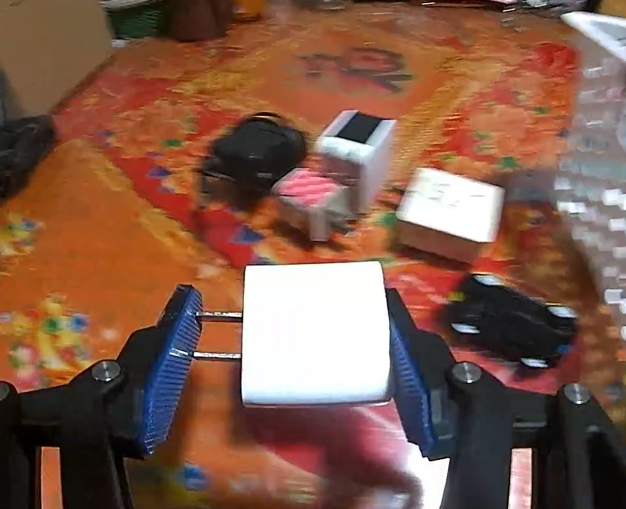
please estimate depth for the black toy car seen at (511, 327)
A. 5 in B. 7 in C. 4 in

B

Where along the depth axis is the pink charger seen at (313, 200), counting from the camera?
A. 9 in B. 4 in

A

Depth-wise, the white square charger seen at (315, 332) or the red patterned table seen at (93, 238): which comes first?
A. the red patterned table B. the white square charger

B

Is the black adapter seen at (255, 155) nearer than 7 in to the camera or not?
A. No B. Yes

A

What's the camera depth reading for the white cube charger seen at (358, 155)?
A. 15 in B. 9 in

B

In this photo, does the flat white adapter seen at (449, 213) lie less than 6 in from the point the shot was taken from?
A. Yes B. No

B

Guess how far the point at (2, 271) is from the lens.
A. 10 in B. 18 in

A

